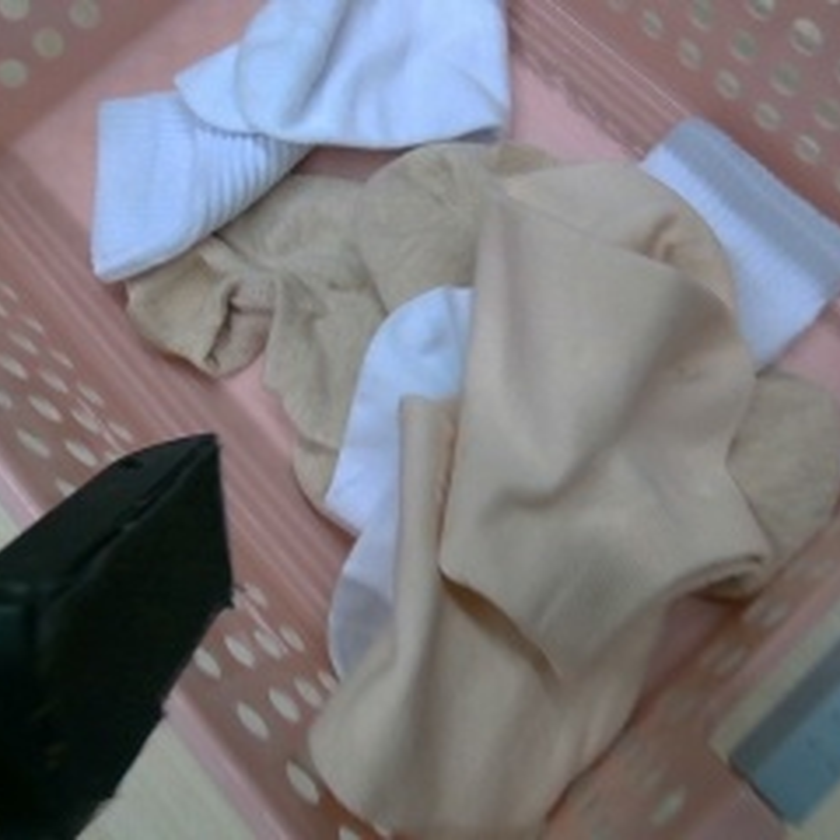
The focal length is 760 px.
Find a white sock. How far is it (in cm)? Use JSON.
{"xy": [796, 253], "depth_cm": 21.9}
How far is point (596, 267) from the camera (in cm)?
16.8
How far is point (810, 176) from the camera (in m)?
0.219
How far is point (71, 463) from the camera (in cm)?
16.8
